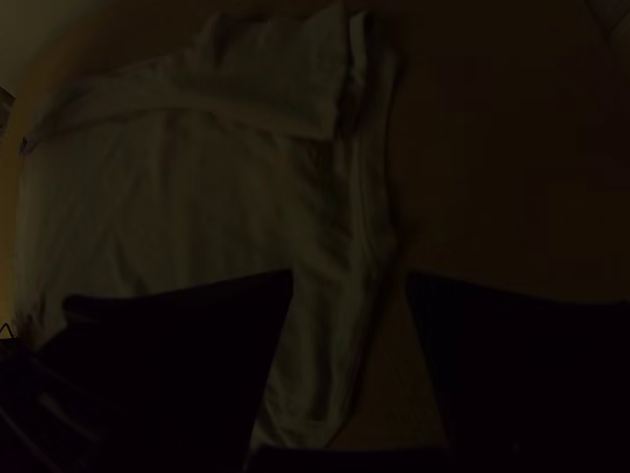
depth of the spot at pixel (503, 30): 20.9 cm.
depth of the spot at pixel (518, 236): 20.3 cm.
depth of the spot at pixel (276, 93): 24.9 cm.
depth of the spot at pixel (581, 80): 18.9 cm.
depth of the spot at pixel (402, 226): 22.3 cm.
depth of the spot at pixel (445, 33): 22.2 cm.
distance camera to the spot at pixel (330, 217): 23.4 cm.
